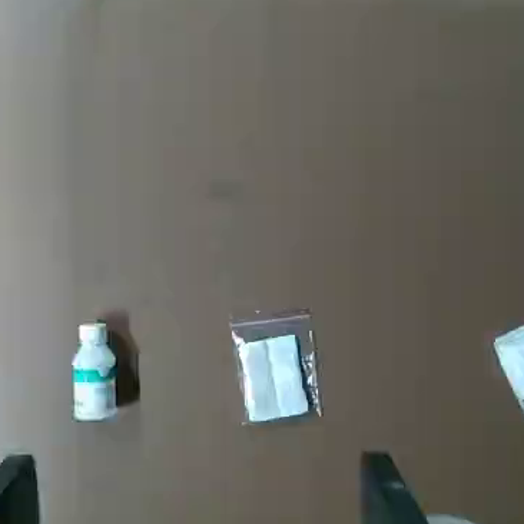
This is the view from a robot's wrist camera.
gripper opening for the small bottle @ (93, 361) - 4 centimeters
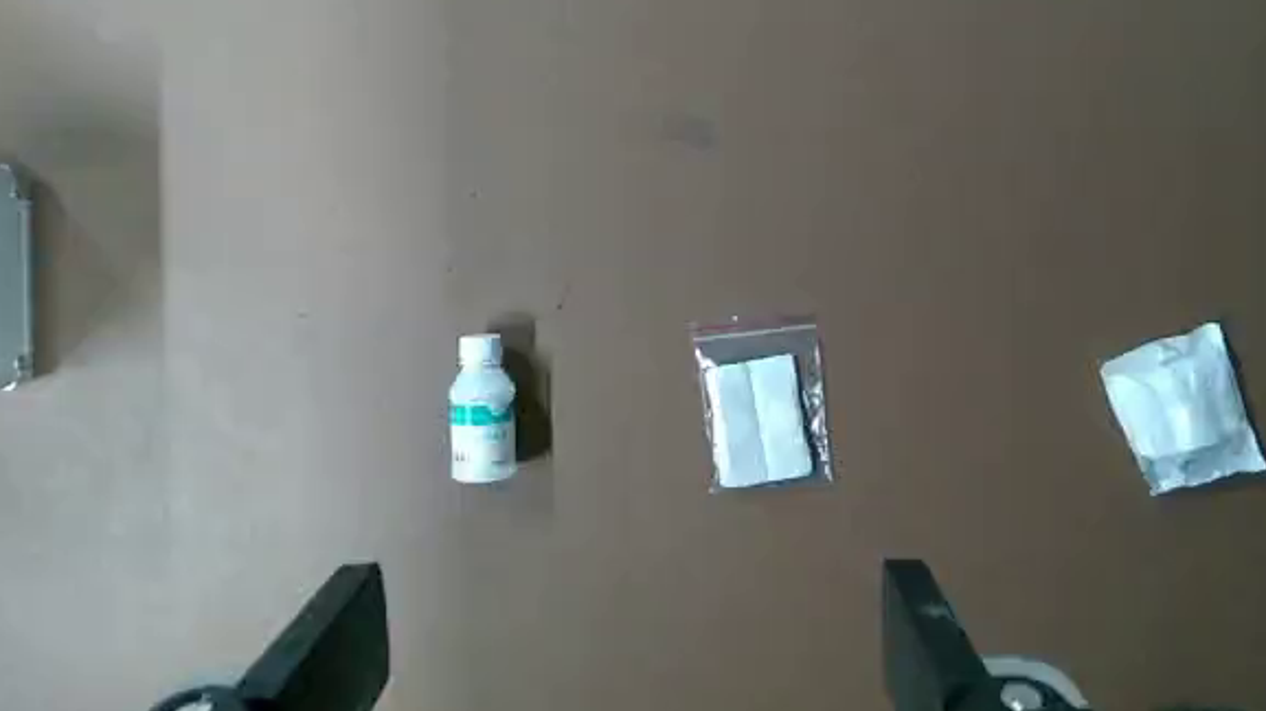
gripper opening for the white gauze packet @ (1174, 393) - 9 centimeters
